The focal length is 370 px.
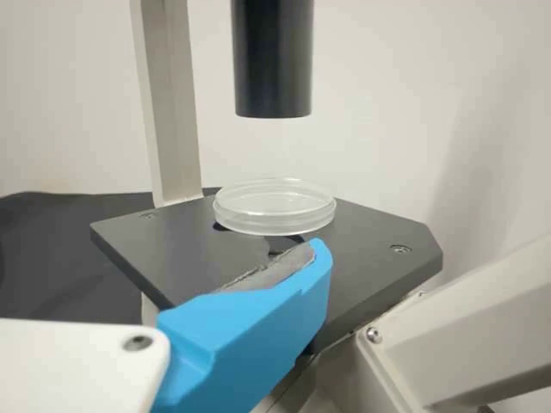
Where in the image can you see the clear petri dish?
(274, 206)

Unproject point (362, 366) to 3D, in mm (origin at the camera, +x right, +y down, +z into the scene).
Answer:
(39, 69, 162)

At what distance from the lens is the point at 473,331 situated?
5.20 inches

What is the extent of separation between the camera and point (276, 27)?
0.197 metres

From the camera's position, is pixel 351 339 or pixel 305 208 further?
pixel 305 208

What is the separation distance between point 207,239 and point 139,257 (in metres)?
0.040

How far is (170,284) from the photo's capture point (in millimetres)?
183

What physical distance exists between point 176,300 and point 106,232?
0.097m

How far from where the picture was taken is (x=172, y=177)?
32.3 centimetres

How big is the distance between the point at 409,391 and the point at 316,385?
0.056 m

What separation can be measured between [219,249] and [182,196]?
0.420 ft

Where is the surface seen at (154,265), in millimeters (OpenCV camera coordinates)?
(-63, 31, 200)

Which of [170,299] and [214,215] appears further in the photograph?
[214,215]

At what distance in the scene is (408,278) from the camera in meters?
0.187

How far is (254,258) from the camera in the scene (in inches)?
8.09

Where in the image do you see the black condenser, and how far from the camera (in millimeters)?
(271,52), 201 millimeters

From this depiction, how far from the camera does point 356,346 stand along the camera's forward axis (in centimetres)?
16.2

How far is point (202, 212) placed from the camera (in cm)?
27.0
